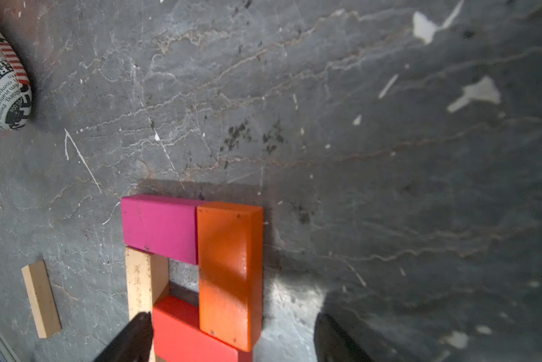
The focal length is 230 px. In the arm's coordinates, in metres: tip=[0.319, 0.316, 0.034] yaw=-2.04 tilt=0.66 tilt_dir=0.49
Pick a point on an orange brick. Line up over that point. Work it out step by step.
Orange brick: at (228, 223)
Spot straight below the gripper: (248, 313)
Gap right in the image ~ -0.010 m
Gap up in the image ~ 0.037 m
Image right, in the arm's axes = (cos(yaw), sin(yaw)) = (cos(-2.04), sin(-2.04)) = (-0.452, -0.892)
Image up, in the arm's axes = (-sin(yaw), cos(yaw)) = (0.892, -0.452)
Move = gap right * image right + gap up * image up = -0.010 * (-0.452, -0.892) + 0.037 * (0.892, -0.452) = (0.038, -0.008) m
Target = tip + move = (0.319, 0.316) + (0.038, -0.008) = (0.357, 0.308) m
Length of the move = sqrt(0.038**2 + (-0.008)**2) = 0.039 m
Lined up already (within 0.02 m)? 0.039 >= 0.02, so no
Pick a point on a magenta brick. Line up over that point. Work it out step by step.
Magenta brick: at (157, 219)
Spot straight below the gripper: (248, 313)
Gap right in the image ~ -0.056 m
Gap up in the image ~ 0.033 m
Image right, in the arm's axes = (cos(yaw), sin(yaw)) = (cos(-2.04), sin(-2.04)) = (-0.452, -0.892)
Image up, in the arm's axes = (-sin(yaw), cos(yaw)) = (0.892, -0.452)
Move = gap right * image right + gap up * image up = -0.056 * (-0.452, -0.892) + 0.033 * (0.892, -0.452) = (0.055, 0.035) m
Target = tip + move = (0.319, 0.316) + (0.055, 0.035) = (0.374, 0.351) m
Length of the move = sqrt(0.055**2 + 0.035**2) = 0.065 m
Lined up already (within 0.02 m)? 0.065 >= 0.02, so no
